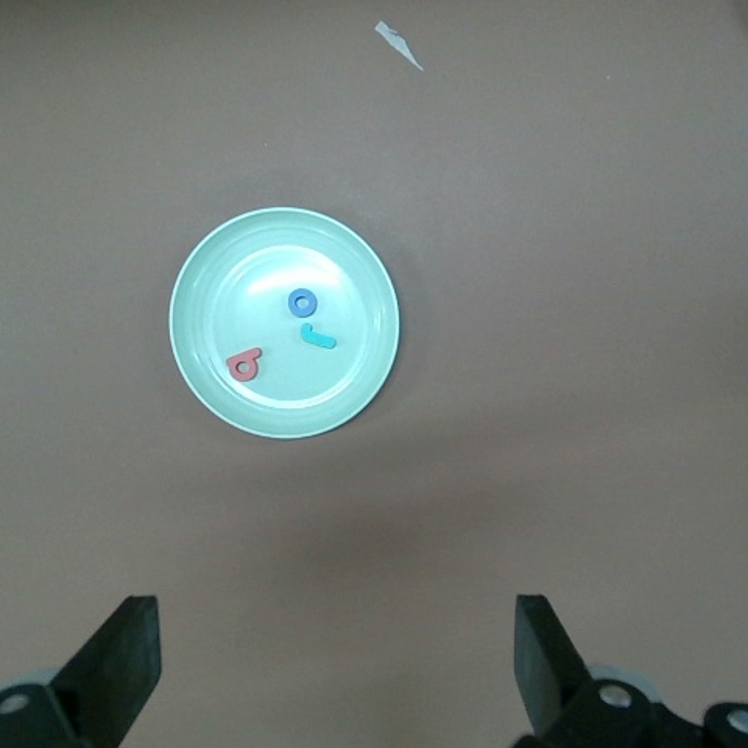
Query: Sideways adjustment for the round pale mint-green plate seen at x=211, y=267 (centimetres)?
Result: Maybe 13.4 centimetres left.
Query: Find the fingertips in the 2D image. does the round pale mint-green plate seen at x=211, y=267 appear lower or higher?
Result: The round pale mint-green plate seen at x=211, y=267 is higher in the 2D image.
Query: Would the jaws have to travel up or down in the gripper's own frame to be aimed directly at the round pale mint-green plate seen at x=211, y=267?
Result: Move up.
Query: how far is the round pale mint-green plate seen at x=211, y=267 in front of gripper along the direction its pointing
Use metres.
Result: 0.371 metres from the fingertips.
